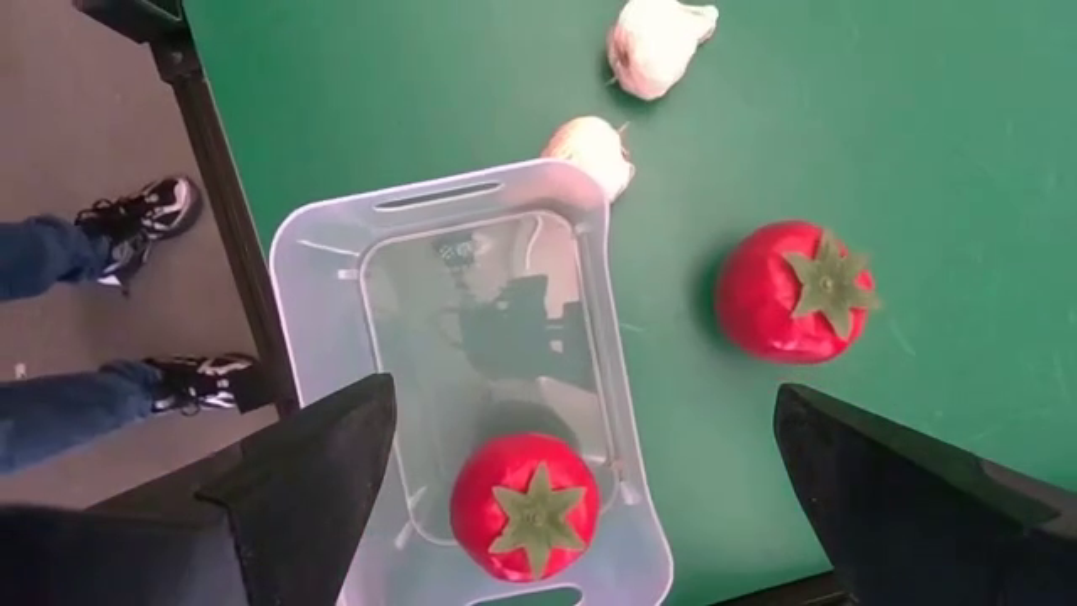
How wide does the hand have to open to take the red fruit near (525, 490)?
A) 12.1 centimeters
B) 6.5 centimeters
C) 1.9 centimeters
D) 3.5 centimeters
B)
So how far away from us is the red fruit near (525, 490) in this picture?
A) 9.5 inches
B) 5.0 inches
A)
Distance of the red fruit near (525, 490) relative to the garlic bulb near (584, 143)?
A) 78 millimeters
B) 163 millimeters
B)
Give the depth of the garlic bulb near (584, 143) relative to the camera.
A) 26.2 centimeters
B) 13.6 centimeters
A)
